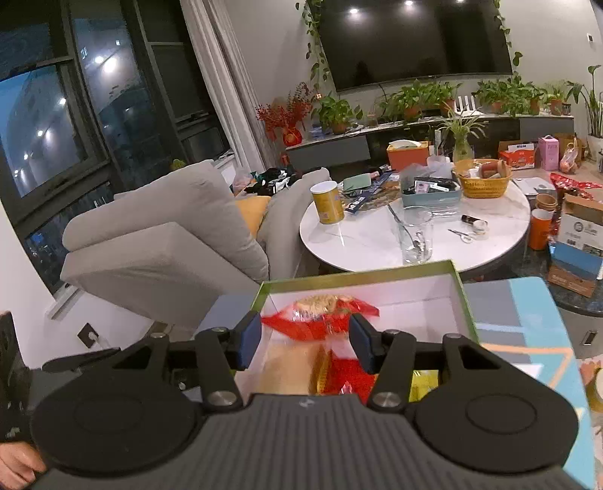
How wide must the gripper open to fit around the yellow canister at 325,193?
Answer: Roughly 78 mm.
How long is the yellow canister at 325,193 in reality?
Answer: Estimated 135 mm.
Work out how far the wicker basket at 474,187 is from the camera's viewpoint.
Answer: Roughly 707 mm from the viewpoint.
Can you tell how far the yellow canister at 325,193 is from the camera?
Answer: That's 820 mm.
